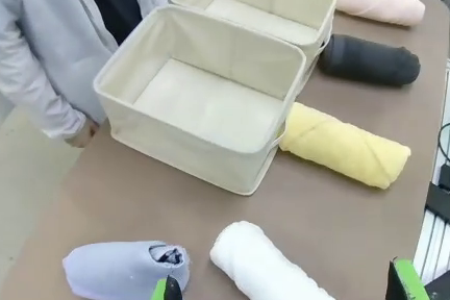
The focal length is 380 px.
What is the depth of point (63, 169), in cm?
151.7
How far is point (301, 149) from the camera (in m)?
0.61
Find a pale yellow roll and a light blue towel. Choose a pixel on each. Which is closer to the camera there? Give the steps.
Pale yellow roll: pixel (317, 138), depth ≈ 59.8 cm
Light blue towel: pixel (118, 273), depth ≈ 44.0 cm
Depths: 44.0 < 59.8
Closer to the camera: light blue towel
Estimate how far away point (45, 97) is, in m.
0.69
